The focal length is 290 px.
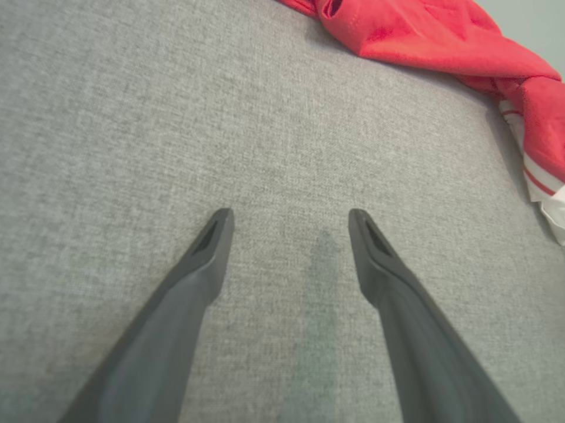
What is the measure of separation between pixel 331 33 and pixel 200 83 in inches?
3.61

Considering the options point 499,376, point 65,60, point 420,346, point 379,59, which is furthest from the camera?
point 379,59

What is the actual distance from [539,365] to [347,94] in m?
0.18

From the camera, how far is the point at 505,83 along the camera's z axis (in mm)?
222

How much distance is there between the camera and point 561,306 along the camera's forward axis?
0.18m

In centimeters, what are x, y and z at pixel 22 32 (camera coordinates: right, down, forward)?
(-8.4, -5.8, 8.5)

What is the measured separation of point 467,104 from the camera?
219mm

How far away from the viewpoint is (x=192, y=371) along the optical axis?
0.08 m

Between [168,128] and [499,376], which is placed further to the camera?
[499,376]

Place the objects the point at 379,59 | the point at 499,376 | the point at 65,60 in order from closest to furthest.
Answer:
the point at 65,60
the point at 499,376
the point at 379,59

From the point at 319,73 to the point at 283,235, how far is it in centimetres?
9.3

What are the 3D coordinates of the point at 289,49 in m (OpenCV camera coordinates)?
(0.003, -0.082, 0.142)

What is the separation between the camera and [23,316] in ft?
0.22

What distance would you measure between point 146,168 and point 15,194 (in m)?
0.03

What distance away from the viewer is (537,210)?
0.20 m

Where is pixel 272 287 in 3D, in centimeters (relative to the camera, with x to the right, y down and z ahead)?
(-0.3, 2.5, 9.6)

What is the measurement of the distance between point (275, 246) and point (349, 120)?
0.08m

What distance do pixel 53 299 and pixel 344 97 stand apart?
0.469 feet

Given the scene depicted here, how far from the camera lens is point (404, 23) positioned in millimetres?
175

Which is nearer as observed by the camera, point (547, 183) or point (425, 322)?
point (425, 322)

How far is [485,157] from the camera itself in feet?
0.64

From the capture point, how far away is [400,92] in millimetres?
176
